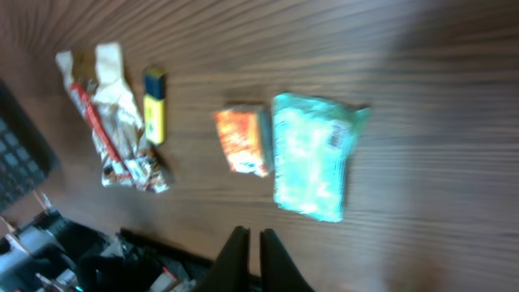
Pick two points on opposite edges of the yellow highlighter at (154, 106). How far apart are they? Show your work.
Actual size ≈ 2.9 cm
Edges: (143, 106), (165, 106)
Apparent size = 165 − 143 = 22 px
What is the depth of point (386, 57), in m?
0.192
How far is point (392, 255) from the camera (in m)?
0.289
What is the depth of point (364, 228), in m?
0.289
